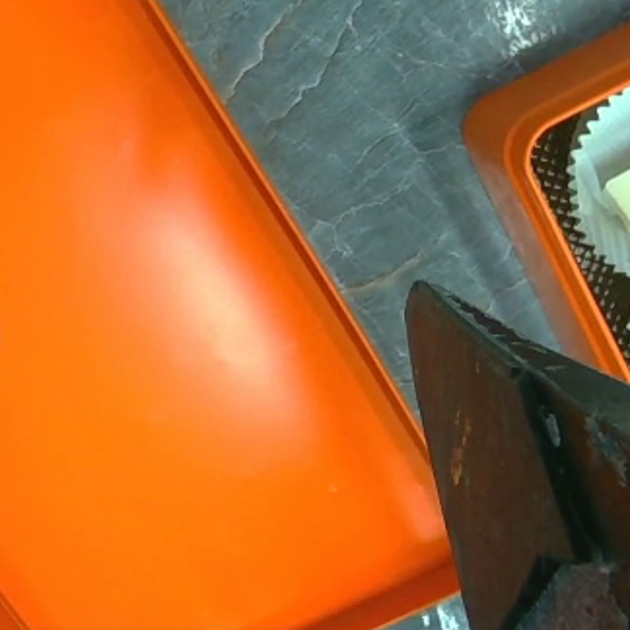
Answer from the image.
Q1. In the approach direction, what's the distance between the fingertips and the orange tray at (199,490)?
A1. That'd be 3.0 cm.

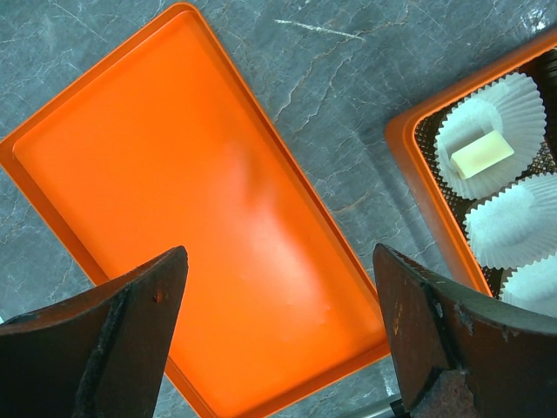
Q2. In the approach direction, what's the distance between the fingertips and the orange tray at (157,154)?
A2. That'd be 13.1 cm.

